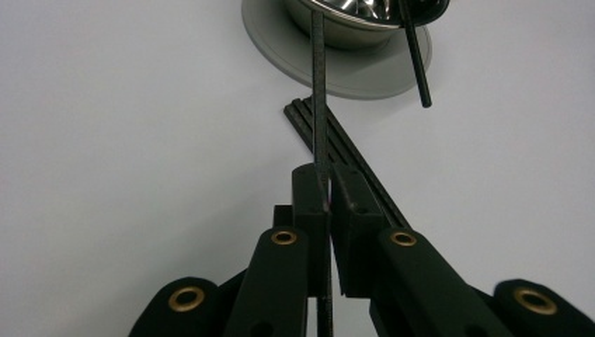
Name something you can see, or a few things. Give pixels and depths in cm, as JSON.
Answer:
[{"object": "bowl", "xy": [347, 21], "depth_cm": 17.9}, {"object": "saucer", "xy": [365, 73], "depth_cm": 22.2}]

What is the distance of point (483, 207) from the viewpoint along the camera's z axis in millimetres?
196

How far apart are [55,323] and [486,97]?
1.010 feet

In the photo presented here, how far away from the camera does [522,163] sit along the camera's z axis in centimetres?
22.2

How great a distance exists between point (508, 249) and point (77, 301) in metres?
0.232

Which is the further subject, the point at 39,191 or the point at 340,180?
the point at 39,191

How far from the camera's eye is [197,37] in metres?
0.209

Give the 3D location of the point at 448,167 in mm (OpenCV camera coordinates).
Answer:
(103, 0, 205)

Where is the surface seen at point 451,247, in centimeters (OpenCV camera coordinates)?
(9.1, 4.7, 17.8)

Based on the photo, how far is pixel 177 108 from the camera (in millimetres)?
181

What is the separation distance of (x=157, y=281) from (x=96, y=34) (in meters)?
0.161

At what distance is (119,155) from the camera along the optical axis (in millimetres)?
160

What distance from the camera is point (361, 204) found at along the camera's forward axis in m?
0.081

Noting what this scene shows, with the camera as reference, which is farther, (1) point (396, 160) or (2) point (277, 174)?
(1) point (396, 160)

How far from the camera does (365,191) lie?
8.8cm

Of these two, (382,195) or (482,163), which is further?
(482,163)

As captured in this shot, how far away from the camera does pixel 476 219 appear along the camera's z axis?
7.51 inches

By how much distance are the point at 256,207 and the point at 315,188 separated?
0.259 feet
